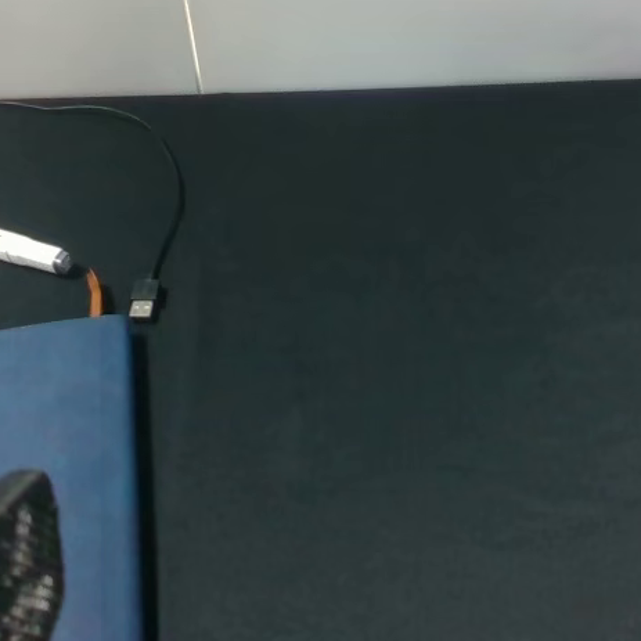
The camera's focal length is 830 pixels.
Depth of the blue hardcover notebook @ [35, 398] from the viewer, in cm?
40.1

does the gripper need to shift right to line up with the blue hardcover notebook @ [35, 398]
No

